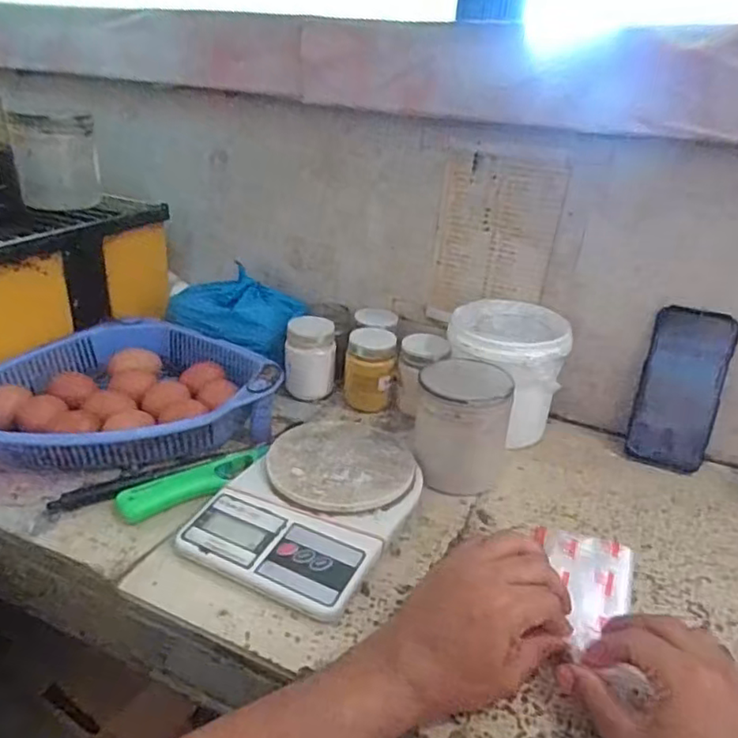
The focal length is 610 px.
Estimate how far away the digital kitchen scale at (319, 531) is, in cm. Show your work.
Endpoints: (363, 422), (250, 588)
Actual size ≈ 17.6 cm
Size in pixels = √((363 - 250)² + (588 - 422)²) = 201 px
Depth = focal length · actual size / size in pixels = 610 · 17.6 / 201 = 53.4 cm
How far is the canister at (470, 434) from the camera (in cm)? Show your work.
Endpoints: (463, 358), (463, 495)
Actual size ≈ 13.1 cm
Size in pixels = 495 - 358 = 137 px
Depth = focal length · actual size / size in pixels = 610 · 13.1 / 137 = 58.3 cm
